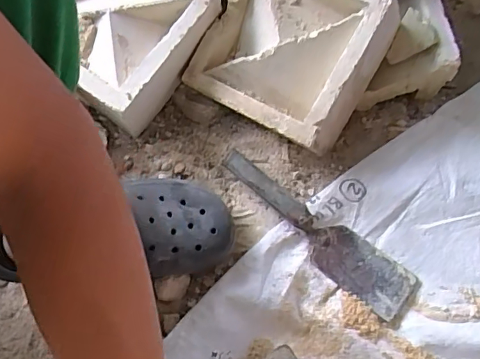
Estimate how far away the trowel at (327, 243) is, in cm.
60.0
